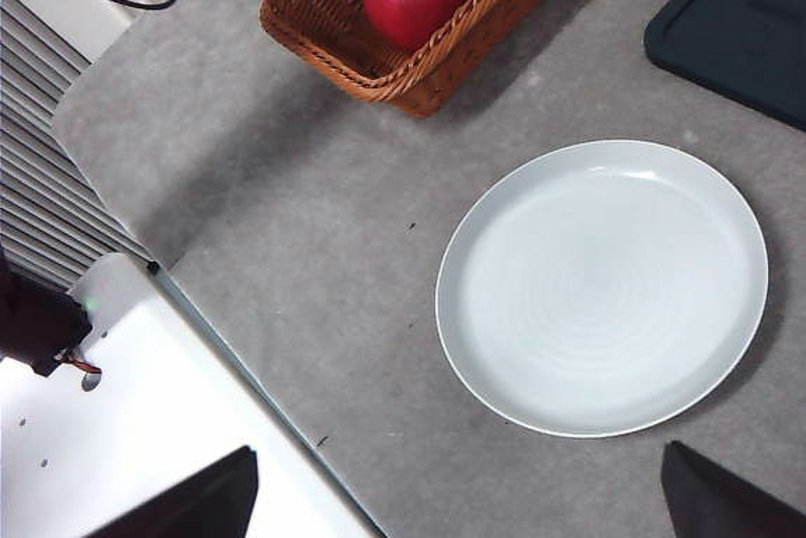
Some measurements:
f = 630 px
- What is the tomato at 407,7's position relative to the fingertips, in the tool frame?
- left by 0.037 m, up by 0.110 m, forward by 0.396 m
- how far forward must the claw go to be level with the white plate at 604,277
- 0.250 m
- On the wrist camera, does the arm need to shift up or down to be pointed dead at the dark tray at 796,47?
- up
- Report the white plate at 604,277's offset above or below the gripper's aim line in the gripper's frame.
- down by 0.044 m
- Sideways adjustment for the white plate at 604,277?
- right by 0.084 m
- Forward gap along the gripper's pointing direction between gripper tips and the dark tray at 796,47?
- 0.310 m
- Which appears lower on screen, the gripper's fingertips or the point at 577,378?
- the gripper's fingertips
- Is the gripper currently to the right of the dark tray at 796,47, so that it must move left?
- no
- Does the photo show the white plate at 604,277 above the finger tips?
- yes
